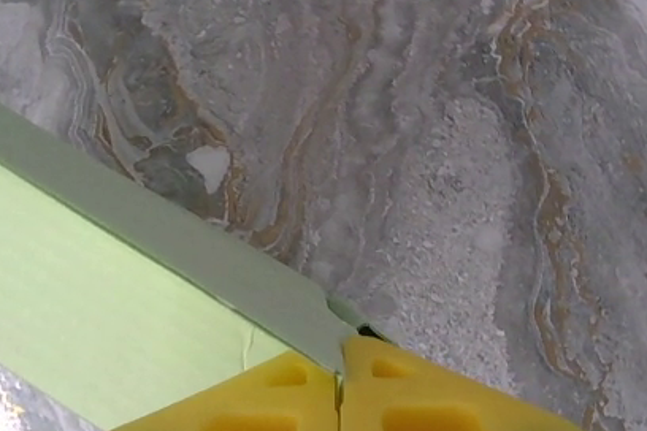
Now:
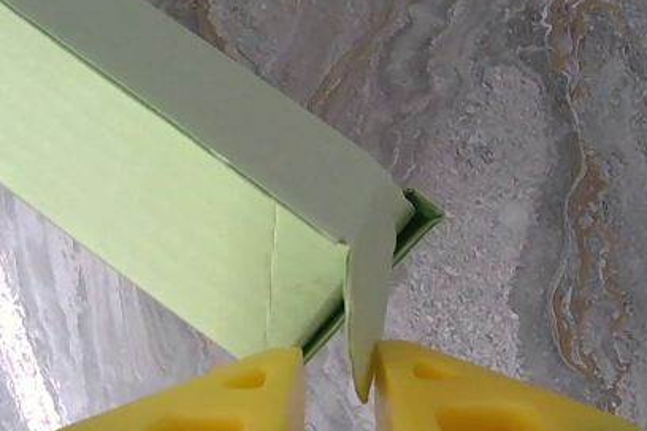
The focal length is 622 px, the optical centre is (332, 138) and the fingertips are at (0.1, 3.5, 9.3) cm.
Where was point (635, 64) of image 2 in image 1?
[581, 83]
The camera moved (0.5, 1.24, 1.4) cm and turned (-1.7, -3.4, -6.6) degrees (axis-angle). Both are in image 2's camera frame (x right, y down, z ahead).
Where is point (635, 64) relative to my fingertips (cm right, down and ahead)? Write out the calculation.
In image 1: (581, 83)
Lens distortion: small
With the camera's turn undone = (581, 83) rotated by (1.7, 3.4, 6.6) degrees = (631, 95)
Disparity in y = 95 - 64 = 31 px
Pixels from centre = 95 - 138 = -43 px
Depth = (focal length * move down - pixels from centre * move ahead) / disparity = (622 * 1.24 - (-43) * 1.4) / 31 = (771.28 - (-60.2)) / 31 = 831.48 / 31 = 26.8 cm
Right of the camera = (x - centre x) * depth / focal length = (635 - 332) * 26.8 / 622 = 13.1 cm
Down from the camera = (y - centre y) * depth / focal length = (64 - 138) * 26.8 / 622 = -3.2 cm
From the fingertips = (right, down, depth) - fingertips = (13.1, -3.2, 26.8) - (0.1, 3.5, 9.3) = (13.0, -6.7, 17.5) cm
Would the fingertips close on that exact spot? no
